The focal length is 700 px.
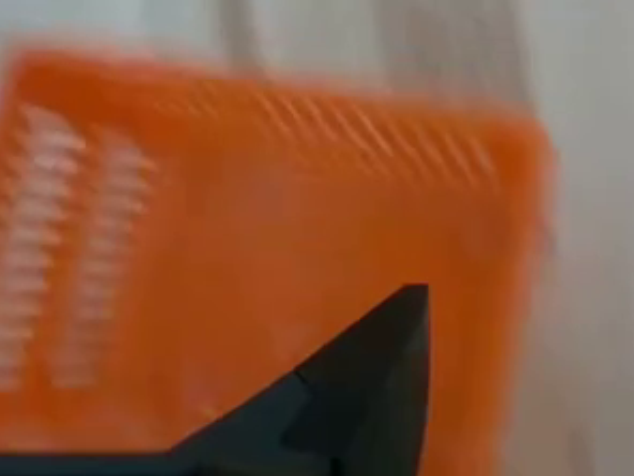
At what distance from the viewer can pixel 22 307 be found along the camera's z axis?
237 millimetres

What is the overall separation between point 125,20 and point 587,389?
0.687ft

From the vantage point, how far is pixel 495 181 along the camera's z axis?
20.8 cm

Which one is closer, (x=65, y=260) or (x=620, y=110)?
(x=620, y=110)

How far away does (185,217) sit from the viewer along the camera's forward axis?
246 mm

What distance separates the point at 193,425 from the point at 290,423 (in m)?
0.177

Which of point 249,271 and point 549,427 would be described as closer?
point 549,427

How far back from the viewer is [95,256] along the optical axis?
0.812ft

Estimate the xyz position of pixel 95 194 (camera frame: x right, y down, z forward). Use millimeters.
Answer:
(-71, -15, 248)

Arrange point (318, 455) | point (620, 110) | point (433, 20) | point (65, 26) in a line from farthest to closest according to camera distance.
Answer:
point (65, 26)
point (433, 20)
point (620, 110)
point (318, 455)

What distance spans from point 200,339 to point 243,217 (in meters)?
0.041

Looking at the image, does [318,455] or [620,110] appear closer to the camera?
[318,455]

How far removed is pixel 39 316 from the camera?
240mm

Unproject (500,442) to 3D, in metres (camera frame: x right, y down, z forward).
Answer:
(0.054, 0.060, 0.202)

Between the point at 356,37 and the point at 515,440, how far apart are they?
139 millimetres

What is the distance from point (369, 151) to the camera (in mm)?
224

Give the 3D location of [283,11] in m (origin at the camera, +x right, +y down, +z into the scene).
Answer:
(-0.011, -0.079, 0.246)

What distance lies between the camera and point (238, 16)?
254mm

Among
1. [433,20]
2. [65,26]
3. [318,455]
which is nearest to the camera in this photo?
[318,455]

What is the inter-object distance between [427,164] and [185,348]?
0.098m

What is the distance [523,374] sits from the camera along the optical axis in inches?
7.93

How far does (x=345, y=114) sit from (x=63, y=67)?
0.084 m

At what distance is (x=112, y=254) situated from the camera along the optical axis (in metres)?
0.250
